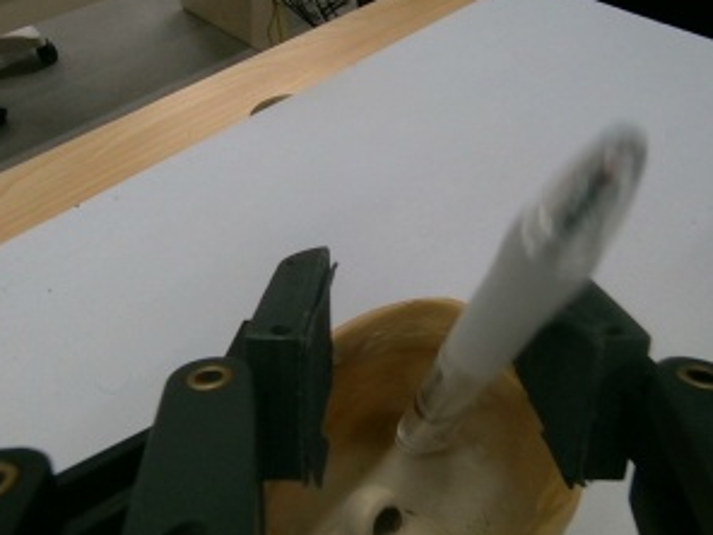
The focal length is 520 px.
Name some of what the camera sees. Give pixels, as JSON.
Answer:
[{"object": "small round tan wooden cup", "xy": [434, 502]}, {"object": "white pen-like stick", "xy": [528, 285]}]

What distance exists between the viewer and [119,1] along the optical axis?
6.296 feet

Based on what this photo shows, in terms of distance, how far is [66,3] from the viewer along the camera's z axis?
1.13 meters

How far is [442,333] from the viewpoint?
0.445 feet

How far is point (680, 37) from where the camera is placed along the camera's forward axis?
37.0 centimetres

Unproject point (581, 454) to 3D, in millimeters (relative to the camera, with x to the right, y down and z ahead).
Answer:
(33, 27, 76)

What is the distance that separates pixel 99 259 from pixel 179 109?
0.16 m

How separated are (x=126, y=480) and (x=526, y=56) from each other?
374 millimetres

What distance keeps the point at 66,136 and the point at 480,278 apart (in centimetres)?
145.7

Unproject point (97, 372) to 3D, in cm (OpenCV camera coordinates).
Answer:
(-10.6, 4.3, 21.5)

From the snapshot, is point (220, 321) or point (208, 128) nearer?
point (220, 321)

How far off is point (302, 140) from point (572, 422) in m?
0.26

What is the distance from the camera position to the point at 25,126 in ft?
4.65

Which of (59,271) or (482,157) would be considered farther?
(482,157)

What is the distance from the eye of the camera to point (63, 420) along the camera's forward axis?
20.2cm

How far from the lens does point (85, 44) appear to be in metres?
1.71

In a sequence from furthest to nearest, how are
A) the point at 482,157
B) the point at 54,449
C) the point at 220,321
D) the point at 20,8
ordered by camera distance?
1. the point at 20,8
2. the point at 482,157
3. the point at 220,321
4. the point at 54,449

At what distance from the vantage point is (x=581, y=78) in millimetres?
341
